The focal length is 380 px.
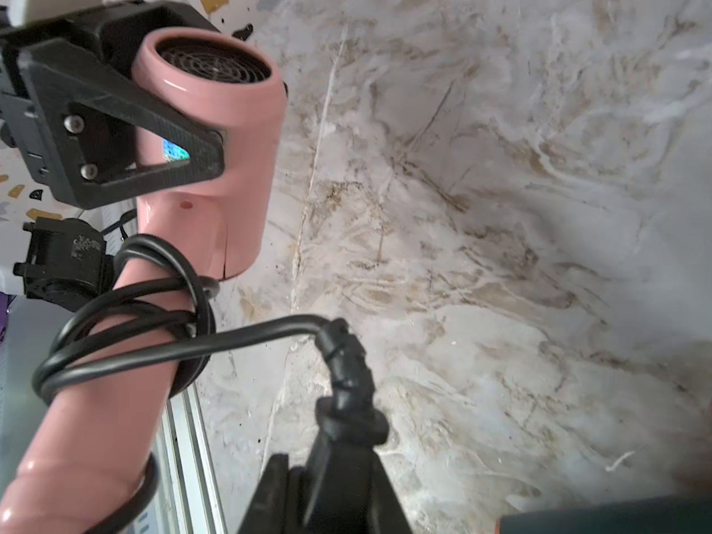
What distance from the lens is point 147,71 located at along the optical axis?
0.497ft

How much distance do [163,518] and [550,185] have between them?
467 millimetres

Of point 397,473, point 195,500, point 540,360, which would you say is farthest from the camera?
point 195,500

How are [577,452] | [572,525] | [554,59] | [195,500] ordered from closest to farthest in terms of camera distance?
1. [572,525]
2. [577,452]
3. [554,59]
4. [195,500]

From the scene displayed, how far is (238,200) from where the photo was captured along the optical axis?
19.1 centimetres

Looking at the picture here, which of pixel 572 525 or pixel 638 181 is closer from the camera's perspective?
pixel 572 525

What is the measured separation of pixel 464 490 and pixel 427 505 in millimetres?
29

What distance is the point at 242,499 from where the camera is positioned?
0.35 m

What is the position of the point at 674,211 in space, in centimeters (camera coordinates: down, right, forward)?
(-3.3, 19.7, 25.1)

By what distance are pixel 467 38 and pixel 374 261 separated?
0.21 m

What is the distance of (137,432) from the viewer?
12.7 centimetres

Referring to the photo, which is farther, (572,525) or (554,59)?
(554,59)

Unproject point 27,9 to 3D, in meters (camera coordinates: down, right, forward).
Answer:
(-0.103, -0.141, 0.147)

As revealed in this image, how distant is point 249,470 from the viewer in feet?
1.15

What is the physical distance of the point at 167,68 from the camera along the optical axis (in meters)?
0.15

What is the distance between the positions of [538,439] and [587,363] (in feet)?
0.18

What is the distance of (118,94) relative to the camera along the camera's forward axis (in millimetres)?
143

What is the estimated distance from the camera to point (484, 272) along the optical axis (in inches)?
11.64

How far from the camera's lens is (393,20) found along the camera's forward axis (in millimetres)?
412

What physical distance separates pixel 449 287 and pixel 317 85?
0.944 feet

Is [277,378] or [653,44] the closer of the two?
[653,44]

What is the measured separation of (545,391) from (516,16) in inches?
11.57

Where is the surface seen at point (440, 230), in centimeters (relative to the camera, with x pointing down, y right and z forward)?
(-2.9, 7.0, 32.2)
